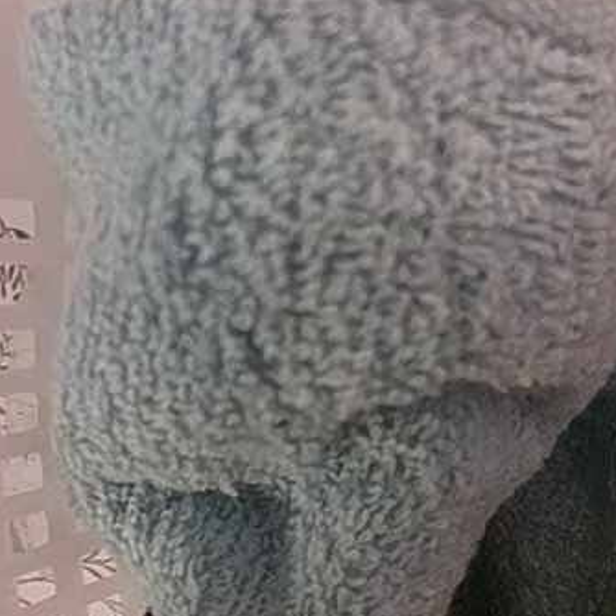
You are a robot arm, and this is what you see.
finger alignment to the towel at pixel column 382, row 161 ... Right 0.3 in, up 2.7 in.
